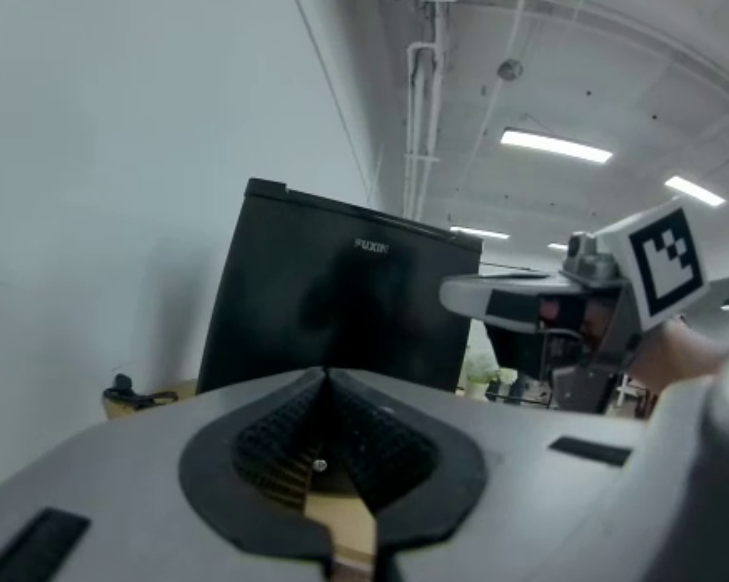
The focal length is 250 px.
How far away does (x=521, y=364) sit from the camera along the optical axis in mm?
194

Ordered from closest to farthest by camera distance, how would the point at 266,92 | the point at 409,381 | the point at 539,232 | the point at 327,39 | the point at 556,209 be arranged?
the point at 409,381, the point at 266,92, the point at 327,39, the point at 556,209, the point at 539,232

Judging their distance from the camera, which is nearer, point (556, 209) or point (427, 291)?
point (427, 291)

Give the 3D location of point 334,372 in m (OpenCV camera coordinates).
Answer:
(-0.013, 0.038, 0.114)

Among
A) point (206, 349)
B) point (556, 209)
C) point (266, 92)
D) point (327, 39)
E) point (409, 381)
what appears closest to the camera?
point (206, 349)

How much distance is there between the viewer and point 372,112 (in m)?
2.137

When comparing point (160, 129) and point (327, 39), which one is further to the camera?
point (327, 39)

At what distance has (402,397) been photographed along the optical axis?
8.7cm

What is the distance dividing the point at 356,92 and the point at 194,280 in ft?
6.029

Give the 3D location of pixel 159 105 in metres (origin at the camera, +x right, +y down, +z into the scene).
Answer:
(-0.411, -0.366, 0.319)

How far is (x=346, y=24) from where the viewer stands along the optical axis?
1.092 m

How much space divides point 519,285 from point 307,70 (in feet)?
3.966

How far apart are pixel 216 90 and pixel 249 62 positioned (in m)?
0.184

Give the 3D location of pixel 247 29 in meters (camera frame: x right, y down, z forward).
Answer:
(-0.317, -0.755, 0.437)

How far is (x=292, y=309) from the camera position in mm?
351

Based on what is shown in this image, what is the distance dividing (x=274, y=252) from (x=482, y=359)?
1.708 ft

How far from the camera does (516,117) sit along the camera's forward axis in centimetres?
257.9

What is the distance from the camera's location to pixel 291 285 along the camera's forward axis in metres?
0.350

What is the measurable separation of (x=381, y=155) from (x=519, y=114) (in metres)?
1.903

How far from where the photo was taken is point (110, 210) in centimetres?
30.6

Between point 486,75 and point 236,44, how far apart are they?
2.914 meters

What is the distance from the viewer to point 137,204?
0.357 meters

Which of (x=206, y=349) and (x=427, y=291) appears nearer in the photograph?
(x=206, y=349)
